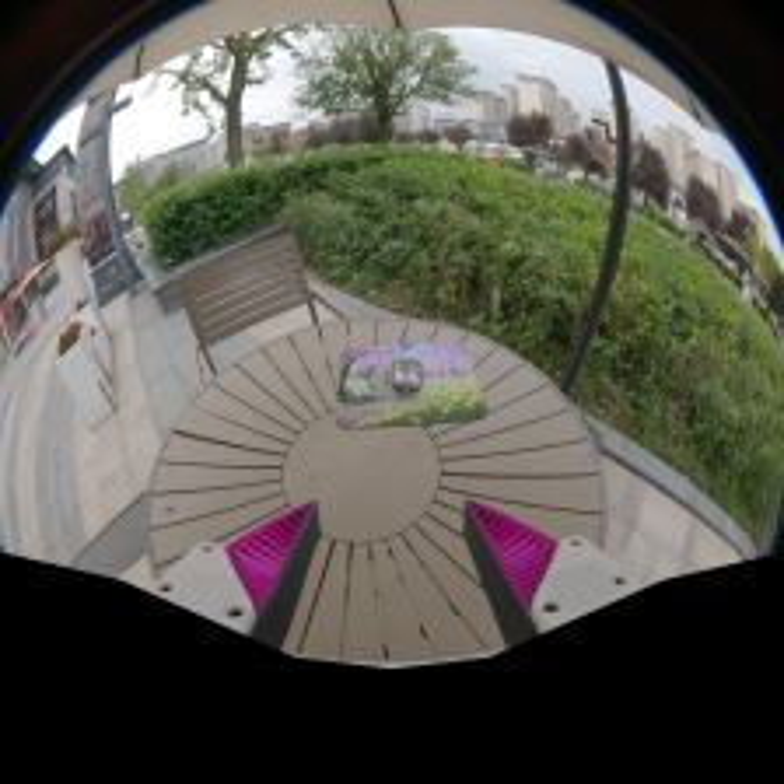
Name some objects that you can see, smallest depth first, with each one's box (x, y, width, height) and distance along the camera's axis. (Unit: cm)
- colorful floral mouse pad: [336, 343, 150, 84]; 56.3 cm
- brown slatted chair: [178, 228, 168, 146]; 103.9 cm
- green tree: [248, 136, 25, 25]; 364.3 cm

